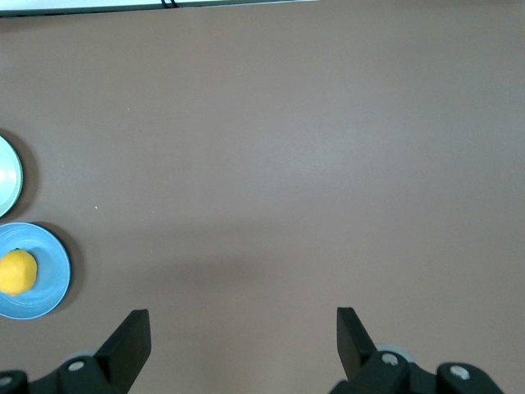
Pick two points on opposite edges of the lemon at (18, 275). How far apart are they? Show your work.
True size ≈ 8.5 cm
Endpoints: (18, 249), (18, 294)
Size in pixels = 294 - 249 = 45 px
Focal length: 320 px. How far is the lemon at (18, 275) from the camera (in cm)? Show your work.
Depth = focal length * true size / size in pixels = 320 * 8.5 / 45 = 60.4 cm
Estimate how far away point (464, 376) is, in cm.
9.3
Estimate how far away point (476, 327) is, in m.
0.643
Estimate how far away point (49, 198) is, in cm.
64.8
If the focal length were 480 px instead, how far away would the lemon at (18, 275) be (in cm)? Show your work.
Depth = focal length * true size / size in pixels = 480 * 8.5 / 45 = 90.7 cm
